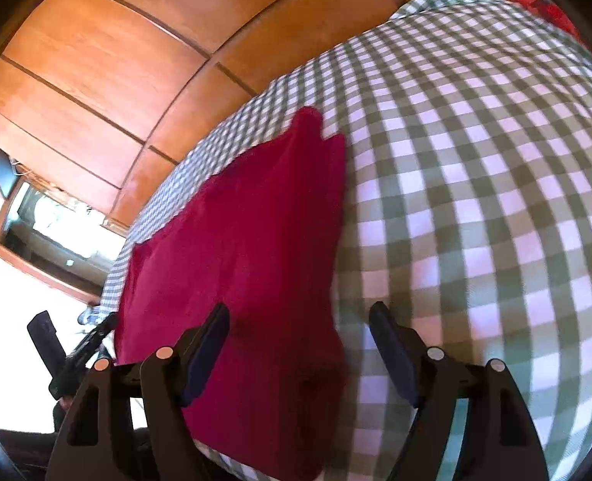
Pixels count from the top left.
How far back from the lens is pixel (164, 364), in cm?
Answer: I'd say 6.3 cm.
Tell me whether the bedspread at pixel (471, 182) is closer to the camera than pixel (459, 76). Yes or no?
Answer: yes
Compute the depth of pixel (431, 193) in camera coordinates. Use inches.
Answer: That's 4.9 in.
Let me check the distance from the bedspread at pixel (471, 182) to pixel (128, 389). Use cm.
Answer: Somewhere around 19.6 cm.
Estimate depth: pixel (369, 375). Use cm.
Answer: Roughly 10.5 cm.
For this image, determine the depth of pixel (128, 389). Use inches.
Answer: 2.2 in or so.
